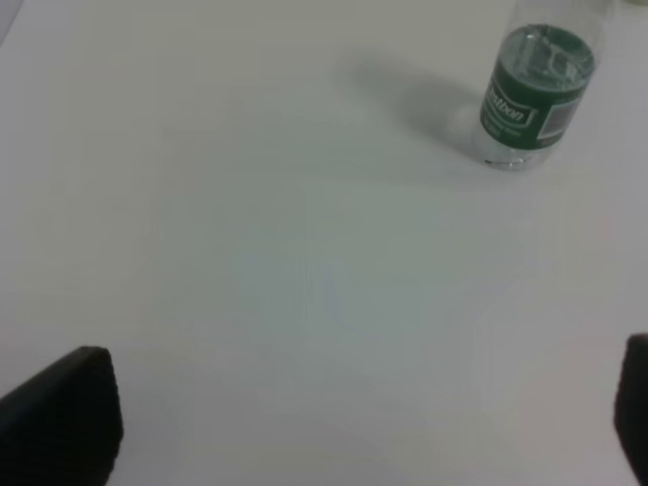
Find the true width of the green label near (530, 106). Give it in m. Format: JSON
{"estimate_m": 0.052}

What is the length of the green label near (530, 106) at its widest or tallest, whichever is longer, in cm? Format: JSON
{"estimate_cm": 7.9}

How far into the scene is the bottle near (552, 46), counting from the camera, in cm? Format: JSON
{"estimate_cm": 34.1}

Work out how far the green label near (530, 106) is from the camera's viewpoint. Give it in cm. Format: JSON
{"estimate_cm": 36.7}

